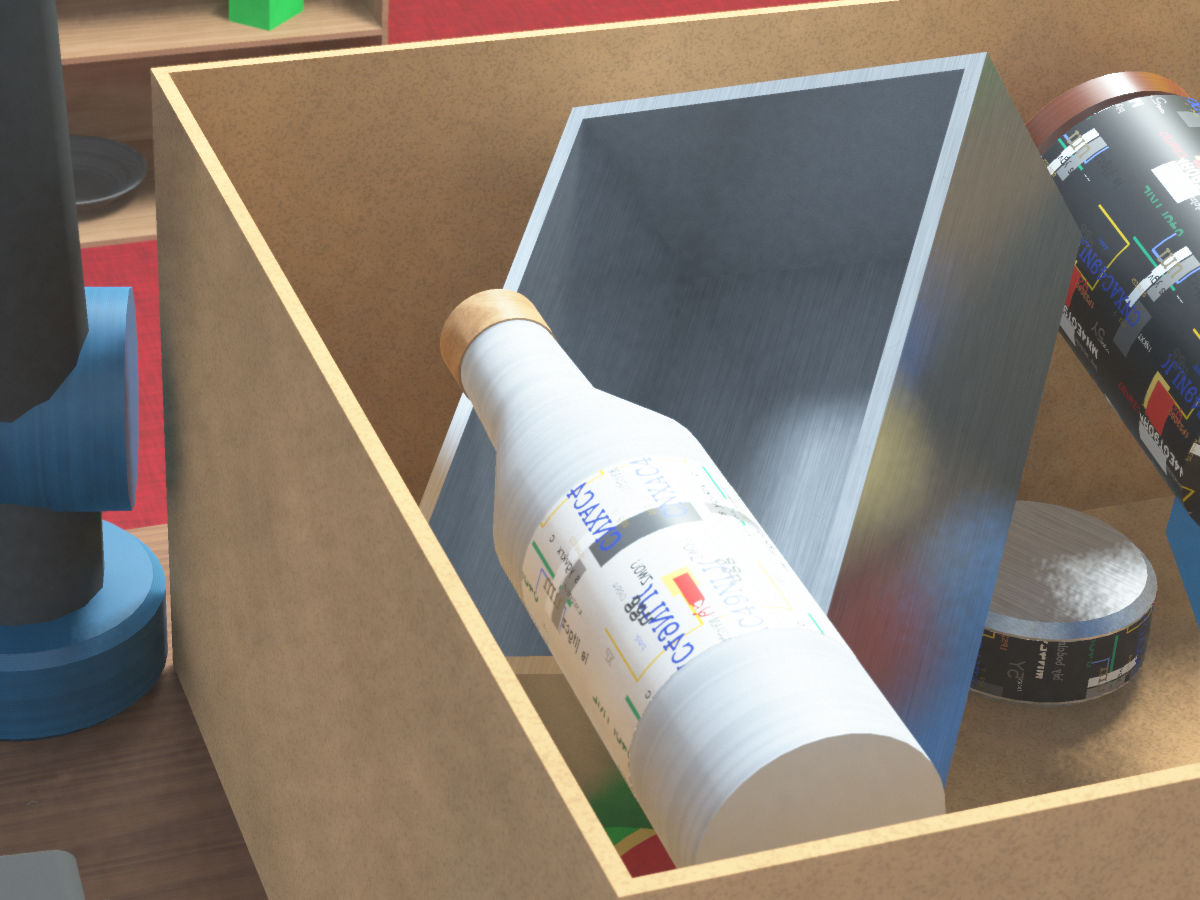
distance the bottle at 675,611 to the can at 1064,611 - 33.6 cm
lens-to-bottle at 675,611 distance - 63.7 cm
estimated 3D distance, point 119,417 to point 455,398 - 12.3 cm
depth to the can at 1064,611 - 94.2 cm
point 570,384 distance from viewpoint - 73.7 cm
